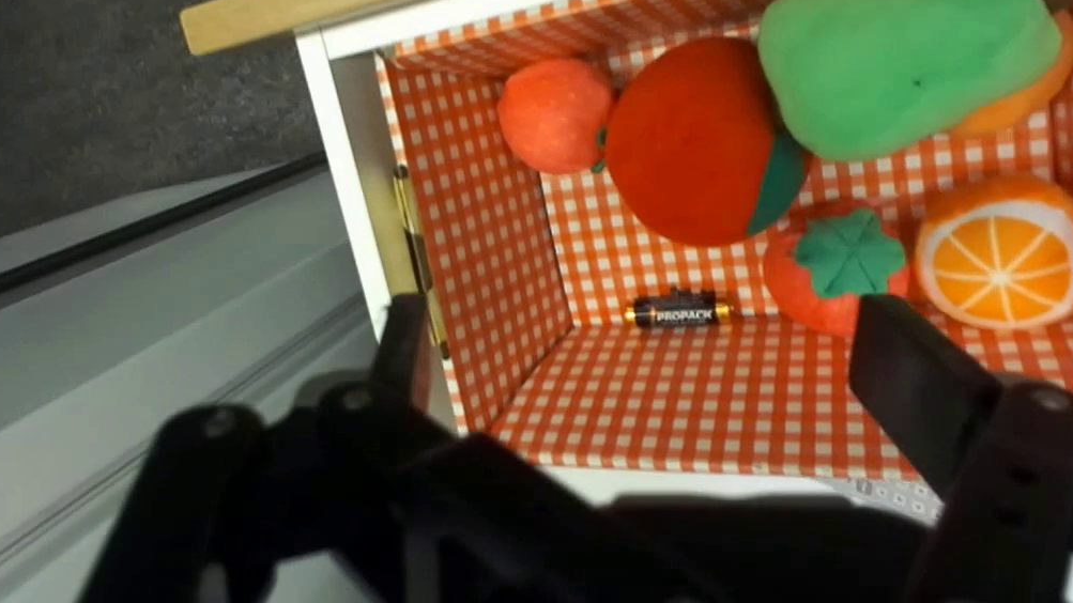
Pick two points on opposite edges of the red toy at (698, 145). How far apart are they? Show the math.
Physical span: about 7.7 cm
Endpoints: (656, 59), (745, 239)
Span in the image = sqrt((745 - 656)^2 + (239 - 59)^2) = 201 px
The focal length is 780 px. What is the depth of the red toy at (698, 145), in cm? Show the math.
Distance from the camera = focal length * physical span / span in the image = 780 * 7.7 / 201 = 29.9 cm
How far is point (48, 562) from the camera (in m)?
0.33
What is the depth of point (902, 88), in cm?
23.8
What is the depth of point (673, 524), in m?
0.09
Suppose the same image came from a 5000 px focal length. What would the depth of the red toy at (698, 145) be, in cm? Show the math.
Distance from the camera = focal length * physical span / span in the image = 5000 * 7.7 / 201 = 191.5 cm
